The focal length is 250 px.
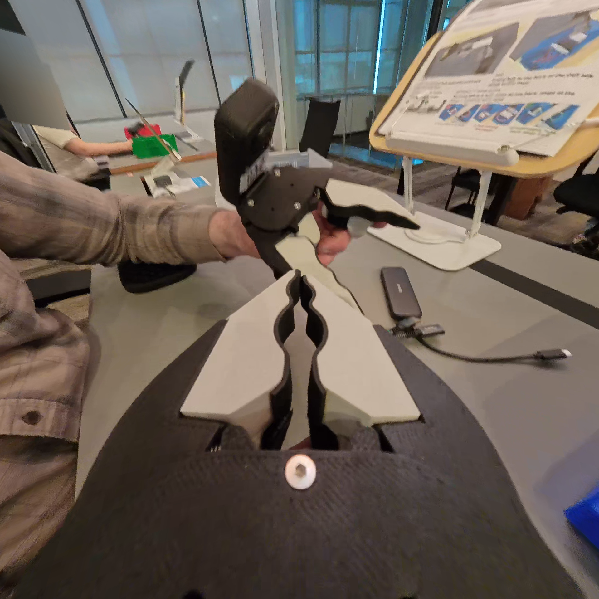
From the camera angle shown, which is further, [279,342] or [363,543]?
[279,342]

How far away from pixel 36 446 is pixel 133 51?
216.91 inches

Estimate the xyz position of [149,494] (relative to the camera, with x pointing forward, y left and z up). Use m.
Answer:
(0.046, 0.028, -0.036)

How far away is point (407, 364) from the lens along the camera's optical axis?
79 millimetres

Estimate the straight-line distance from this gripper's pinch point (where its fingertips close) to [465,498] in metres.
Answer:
0.122

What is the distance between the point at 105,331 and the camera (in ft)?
1.189

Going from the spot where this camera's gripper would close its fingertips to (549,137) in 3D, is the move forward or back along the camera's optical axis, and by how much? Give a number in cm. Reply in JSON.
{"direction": "forward", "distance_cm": 15.4}

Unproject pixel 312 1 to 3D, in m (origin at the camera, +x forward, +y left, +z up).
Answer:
(4.281, -0.215, 5.084)

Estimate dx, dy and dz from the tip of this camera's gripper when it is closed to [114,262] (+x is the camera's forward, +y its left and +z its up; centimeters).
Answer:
(24.7, 29.5, 4.5)

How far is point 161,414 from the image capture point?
6.4cm

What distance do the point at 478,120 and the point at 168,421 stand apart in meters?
0.514

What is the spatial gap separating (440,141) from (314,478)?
47.9 centimetres

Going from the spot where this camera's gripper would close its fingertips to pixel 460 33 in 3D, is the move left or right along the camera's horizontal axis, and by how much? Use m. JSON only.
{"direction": "right", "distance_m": 0.274}

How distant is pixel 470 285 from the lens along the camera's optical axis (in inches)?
15.52

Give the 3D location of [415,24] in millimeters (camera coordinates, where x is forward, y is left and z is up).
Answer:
(4939, -2284, 5399)

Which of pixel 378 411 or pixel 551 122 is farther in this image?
pixel 551 122

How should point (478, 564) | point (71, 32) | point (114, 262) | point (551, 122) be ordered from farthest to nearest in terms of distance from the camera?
point (71, 32) > point (114, 262) > point (551, 122) > point (478, 564)

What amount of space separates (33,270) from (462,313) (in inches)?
116.94

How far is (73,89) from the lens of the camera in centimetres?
353.1

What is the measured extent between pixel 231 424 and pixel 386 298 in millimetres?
355

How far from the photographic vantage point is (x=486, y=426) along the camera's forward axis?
0.781 ft

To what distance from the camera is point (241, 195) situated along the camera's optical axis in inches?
8.90

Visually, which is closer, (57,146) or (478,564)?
(478,564)

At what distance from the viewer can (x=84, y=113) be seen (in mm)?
3708

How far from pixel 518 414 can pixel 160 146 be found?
7.426 feet

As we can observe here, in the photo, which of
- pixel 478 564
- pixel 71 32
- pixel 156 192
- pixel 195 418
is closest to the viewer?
pixel 478 564

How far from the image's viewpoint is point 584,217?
221.9cm
